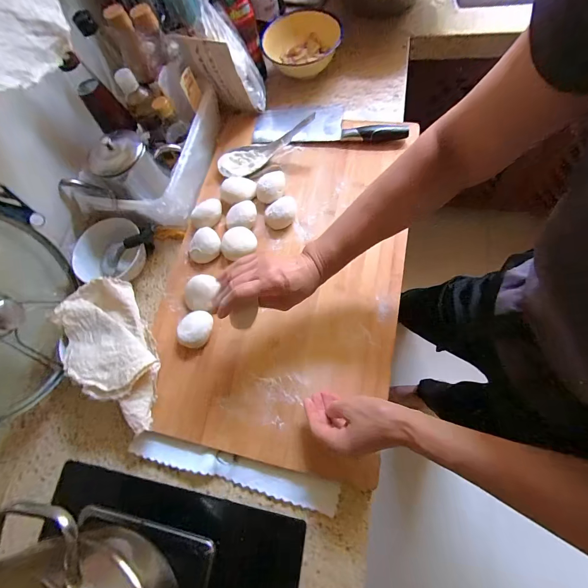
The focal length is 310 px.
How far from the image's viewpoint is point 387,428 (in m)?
0.345

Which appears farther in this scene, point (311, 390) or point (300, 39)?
point (300, 39)

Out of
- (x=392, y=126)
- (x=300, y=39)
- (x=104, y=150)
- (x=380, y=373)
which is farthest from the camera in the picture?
(x=300, y=39)

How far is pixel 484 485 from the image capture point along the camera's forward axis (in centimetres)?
29.5

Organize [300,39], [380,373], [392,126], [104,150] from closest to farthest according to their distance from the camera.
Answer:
[380,373], [104,150], [392,126], [300,39]

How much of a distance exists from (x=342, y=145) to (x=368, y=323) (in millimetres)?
354

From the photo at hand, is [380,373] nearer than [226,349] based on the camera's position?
Yes

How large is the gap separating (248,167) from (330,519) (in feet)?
2.002

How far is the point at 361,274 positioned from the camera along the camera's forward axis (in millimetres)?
516

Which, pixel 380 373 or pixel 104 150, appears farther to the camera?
pixel 104 150

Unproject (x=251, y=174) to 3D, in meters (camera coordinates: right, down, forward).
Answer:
(-0.084, -0.234, 0.605)

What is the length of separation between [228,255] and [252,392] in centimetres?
23.6

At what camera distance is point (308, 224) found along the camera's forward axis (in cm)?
56.4

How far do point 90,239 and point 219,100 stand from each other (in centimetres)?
38.2

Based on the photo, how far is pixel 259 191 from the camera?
1.882 ft

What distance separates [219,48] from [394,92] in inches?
14.26

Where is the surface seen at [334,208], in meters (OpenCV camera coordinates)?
(0.074, -0.156, 0.567)

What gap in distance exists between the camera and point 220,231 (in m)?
0.594

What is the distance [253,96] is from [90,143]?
1.107ft

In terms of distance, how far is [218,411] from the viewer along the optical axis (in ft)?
1.574

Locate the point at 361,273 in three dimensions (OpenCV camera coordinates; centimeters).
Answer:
(11.3, -3.5, 51.6)

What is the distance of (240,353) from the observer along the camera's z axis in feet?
1.684

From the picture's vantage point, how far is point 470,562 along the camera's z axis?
1777mm
